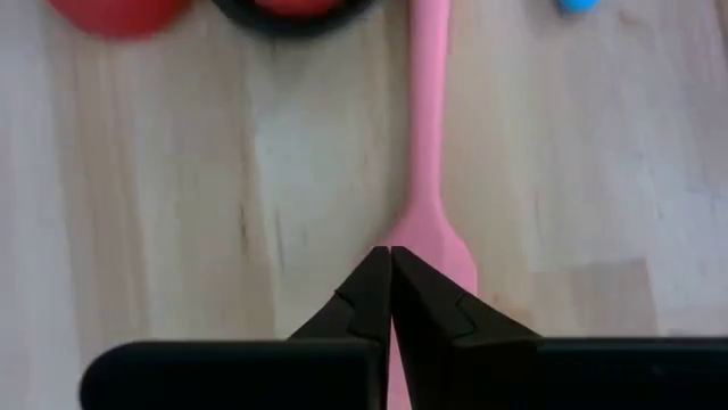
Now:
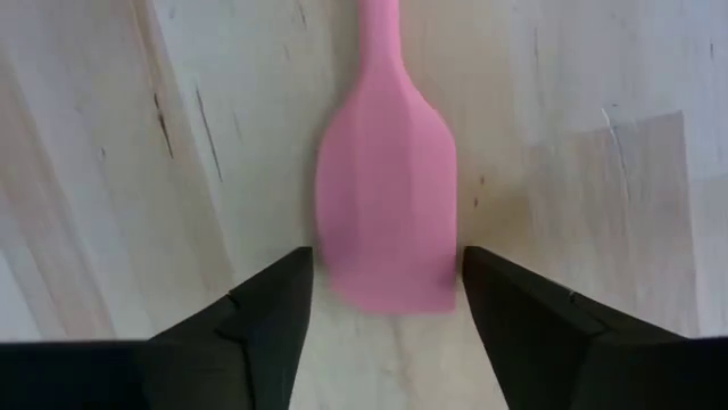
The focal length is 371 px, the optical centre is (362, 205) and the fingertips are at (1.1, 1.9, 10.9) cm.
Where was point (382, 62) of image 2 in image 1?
[423, 204]
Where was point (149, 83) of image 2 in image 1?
[239, 197]
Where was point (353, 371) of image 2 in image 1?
out of view
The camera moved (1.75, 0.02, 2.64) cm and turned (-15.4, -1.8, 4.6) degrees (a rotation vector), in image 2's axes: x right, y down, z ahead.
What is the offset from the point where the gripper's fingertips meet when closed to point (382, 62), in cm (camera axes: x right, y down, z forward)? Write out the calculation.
In image 1: (423, 204)
Lens distortion: small
Corrected for the turn = (423, 204) rotated by (15.4, 1.8, -4.6) degrees = (433, 96)
Shift in x = 433 - 382 = 51 px
Pixels from centre = 433 - 362 = 71 px
Depth = (focal length · move right - pixels from centre · move ahead) / shift = (371 · 1.75 - 71 · 2.64) / 51 = (649.25 - 187.44) / 51 = 461.81 / 51 = 9.1 cm
Right of the camera = (x - centre x) · depth / focal length = (382 - 362) · 9.1 / 371 = 0.5 cm
Down from the camera = (y - centre y) · depth / focal length = (62 - 205) · 9.1 / 371 = -3.5 cm
From the fingertips = (right, down, depth) - fingertips = (0.5, -3.5, 9.1) - (1.1, 1.9, 10.9) = (-0.6, -5.4, -1.8) cm
Between the fingers? no
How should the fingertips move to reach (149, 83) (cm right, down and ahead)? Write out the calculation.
In image 1: (239, 197)
Lens distortion: small
Corrected for the turn = (239, 197) rotated by (15.4, 1.8, -4.6) degrees = (243, 105)
Shift in x = 243 - 149 = 94 px
Pixels from centre = 243 - 362 = -119 px
Depth = (focal length · move right - pixels from centre · move ahead) / shift = (371 · 1.75 - (-119) · 2.64) / 94 = (649.25 - (-314.16)) / 94 = 963.41 / 94 = 10.2 cm
Right of the camera = (x - centre x) · depth / focal length = (149 - 362) · 10.2 / 371 = -5.9 cm
Down from the camera = (y - centre y) · depth / focal length = (83 - 205) · 10.2 / 371 = -3.4 cm
From the fingertips = (right, down, depth) - fingertips = (-5.9, -3.4, 10.2) - (1.1, 1.9, 10.9) = (-7.0, -5.3, -0.7) cm
Between the fingers? no
